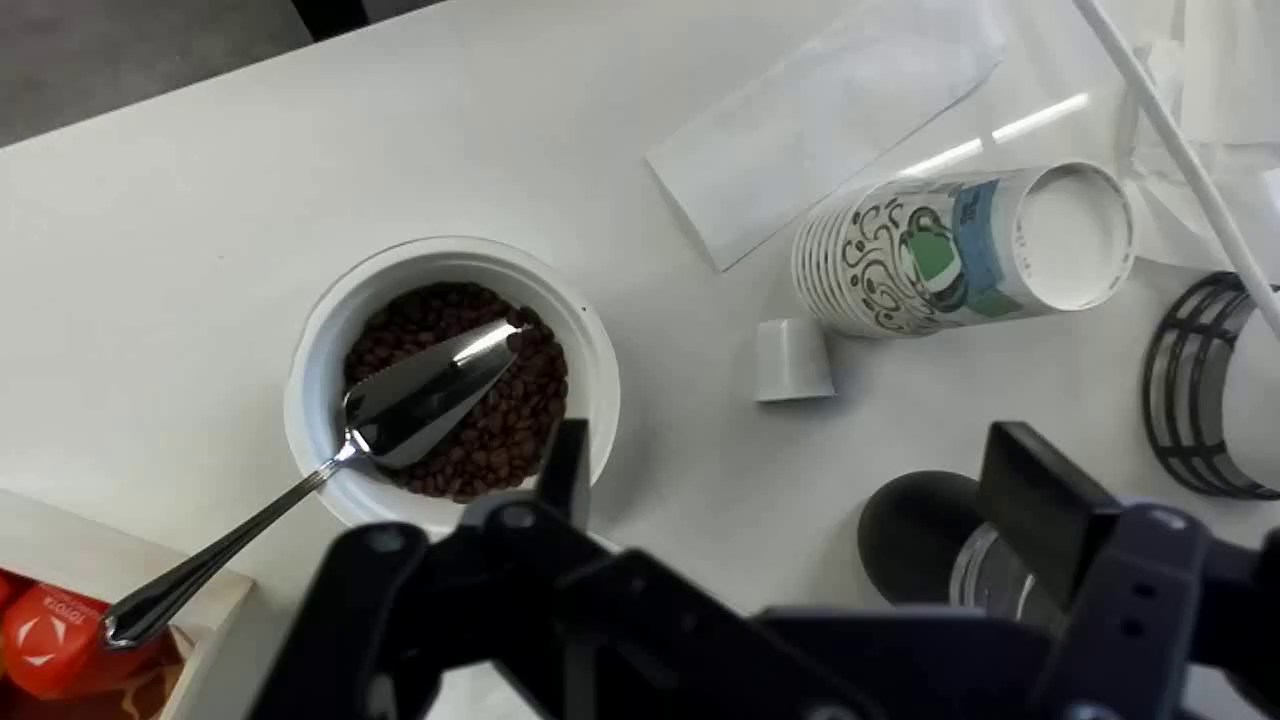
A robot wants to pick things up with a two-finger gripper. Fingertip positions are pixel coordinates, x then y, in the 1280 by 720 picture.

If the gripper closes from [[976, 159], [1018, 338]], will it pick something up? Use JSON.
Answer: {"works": true}

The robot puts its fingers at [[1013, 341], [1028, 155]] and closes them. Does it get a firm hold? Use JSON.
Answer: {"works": true}

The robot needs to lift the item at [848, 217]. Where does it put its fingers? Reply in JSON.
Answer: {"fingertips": [[992, 152], [1008, 344]]}

